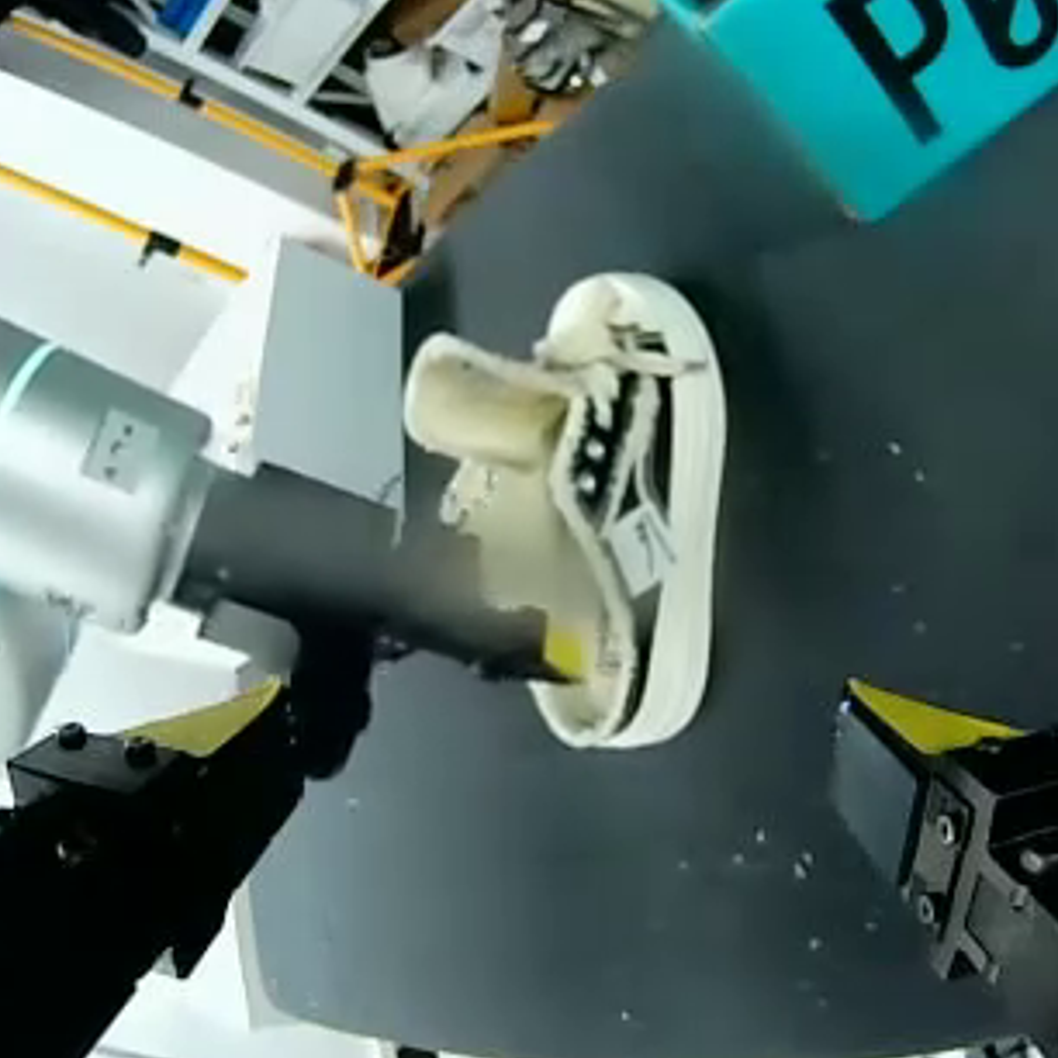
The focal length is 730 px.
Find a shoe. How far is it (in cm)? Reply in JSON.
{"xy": [586, 444], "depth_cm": 33.4}
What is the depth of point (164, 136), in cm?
185.3
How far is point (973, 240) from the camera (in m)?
0.303
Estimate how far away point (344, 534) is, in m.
0.277
